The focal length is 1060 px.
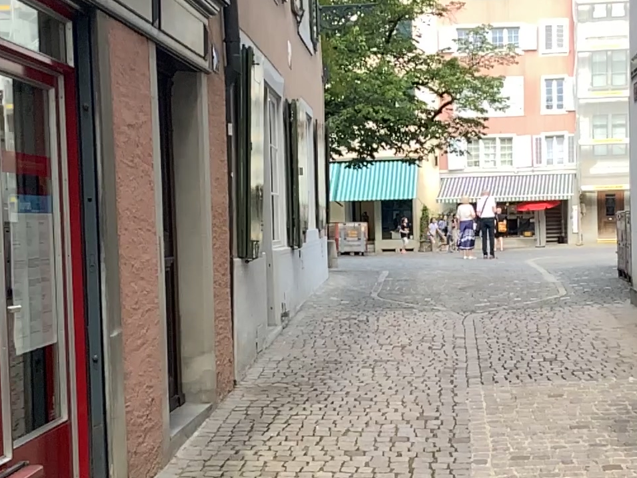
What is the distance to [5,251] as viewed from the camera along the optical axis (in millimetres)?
3774

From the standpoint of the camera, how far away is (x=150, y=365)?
5.06 m

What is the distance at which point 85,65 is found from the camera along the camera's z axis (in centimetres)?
451

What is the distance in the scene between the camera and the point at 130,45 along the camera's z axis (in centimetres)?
501

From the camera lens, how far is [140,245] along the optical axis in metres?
4.98

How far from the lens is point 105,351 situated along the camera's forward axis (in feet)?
15.1

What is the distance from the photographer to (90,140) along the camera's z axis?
454 centimetres
